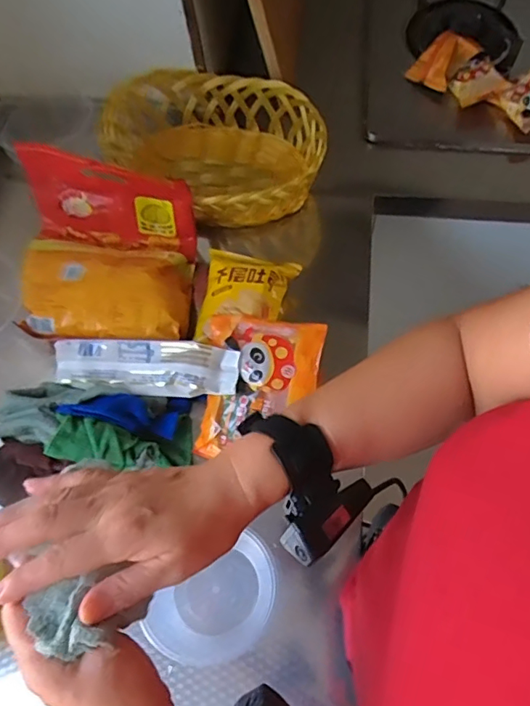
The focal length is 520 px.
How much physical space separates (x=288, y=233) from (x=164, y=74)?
27.4cm

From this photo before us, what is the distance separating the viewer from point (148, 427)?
627 millimetres

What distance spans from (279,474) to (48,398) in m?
0.401

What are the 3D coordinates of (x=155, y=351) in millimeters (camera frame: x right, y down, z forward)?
(-127, 3, 633)

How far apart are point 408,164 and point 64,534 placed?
0.804 meters

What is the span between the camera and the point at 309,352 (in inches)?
24.48

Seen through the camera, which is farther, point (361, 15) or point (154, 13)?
point (361, 15)

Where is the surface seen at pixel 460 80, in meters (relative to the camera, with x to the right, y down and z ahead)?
(0.304, -0.413, 0.841)

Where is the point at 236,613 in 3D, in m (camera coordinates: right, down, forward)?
(-0.031, 0.287, 0.547)

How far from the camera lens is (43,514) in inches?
12.36

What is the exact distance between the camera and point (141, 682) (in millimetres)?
290

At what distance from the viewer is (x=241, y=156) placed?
847 millimetres

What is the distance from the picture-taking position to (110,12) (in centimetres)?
73.7

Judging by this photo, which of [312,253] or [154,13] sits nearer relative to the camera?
[154,13]

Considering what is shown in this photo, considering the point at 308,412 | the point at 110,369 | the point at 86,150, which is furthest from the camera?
the point at 86,150

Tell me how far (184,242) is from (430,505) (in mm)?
549

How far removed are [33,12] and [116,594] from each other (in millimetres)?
746

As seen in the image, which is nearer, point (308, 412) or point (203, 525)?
point (203, 525)

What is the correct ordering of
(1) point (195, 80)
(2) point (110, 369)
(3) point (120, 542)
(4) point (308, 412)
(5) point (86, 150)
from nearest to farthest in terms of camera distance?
(3) point (120, 542), (4) point (308, 412), (2) point (110, 369), (1) point (195, 80), (5) point (86, 150)

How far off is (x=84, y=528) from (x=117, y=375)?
0.343m

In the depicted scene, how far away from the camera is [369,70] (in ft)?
3.066

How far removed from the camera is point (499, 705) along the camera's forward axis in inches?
7.70

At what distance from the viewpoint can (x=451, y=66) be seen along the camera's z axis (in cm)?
84.1
